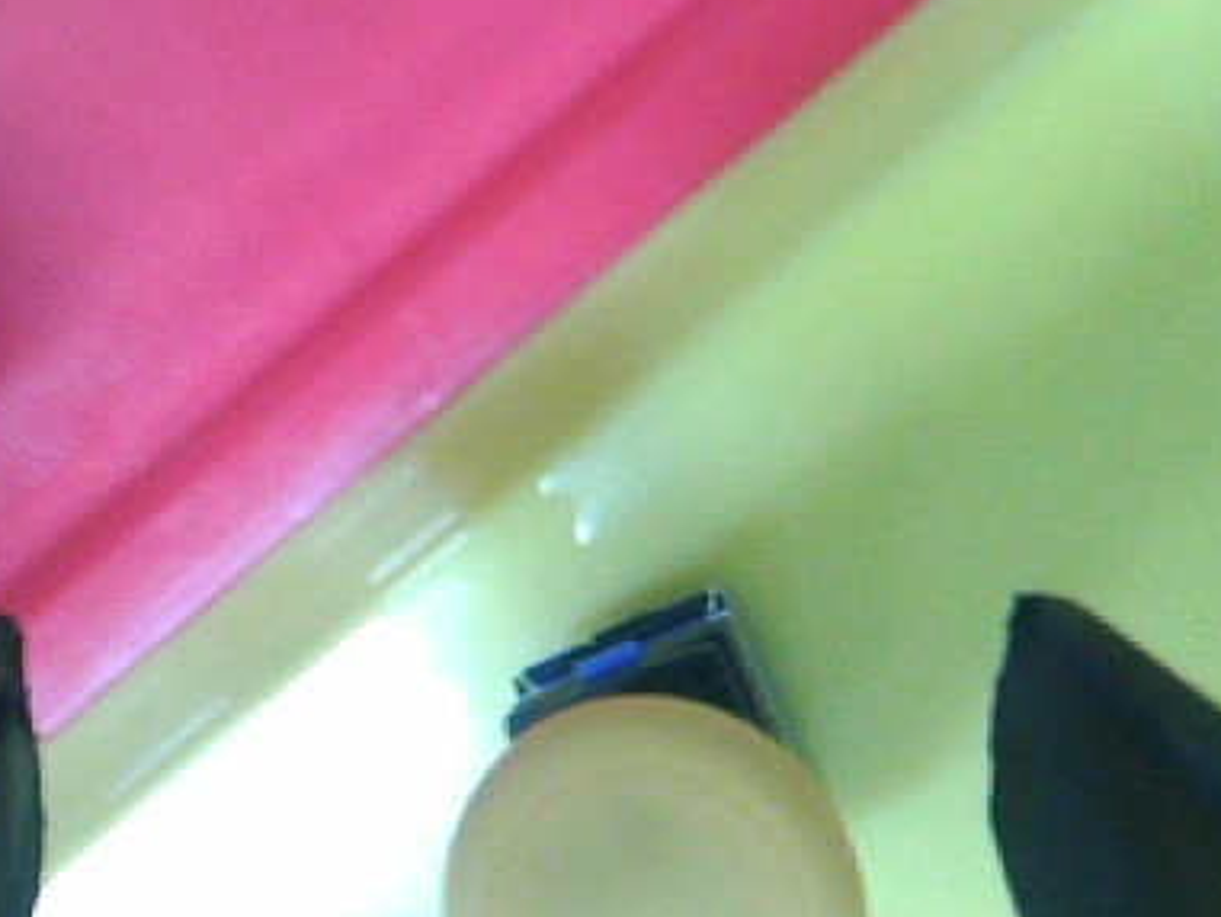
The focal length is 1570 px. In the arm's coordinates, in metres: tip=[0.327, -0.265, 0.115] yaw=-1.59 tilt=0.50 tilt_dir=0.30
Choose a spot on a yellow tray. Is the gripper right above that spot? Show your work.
Yellow tray: pixel (1129, 299)
Where the gripper would land: (667, 615)
Error right in the image: about 0.061 m
Error up in the image: about 0.040 m
Image right, in the arm's axes = (cos(yaw), sin(yaw)) = (cos(-1.59), sin(-1.59)) = (-0.019, -1.000)
Image up, in the arm's axes = (-sin(yaw), cos(yaw)) = (1.000, -0.019)
Move = error right * image right + error up * image up = 0.061 * (-0.019, -1.000) + 0.040 * (1.000, -0.019) = (0.039, -0.062) m
Target = tip + move = (0.327, -0.265) + (0.039, -0.062) = (0.366, -0.327) m
Distance to move = sqrt(0.039^2 + (-0.062)^2) = 0.073 m
Lined up (within 0.02 m)? 0.073 >= 0.02, so no
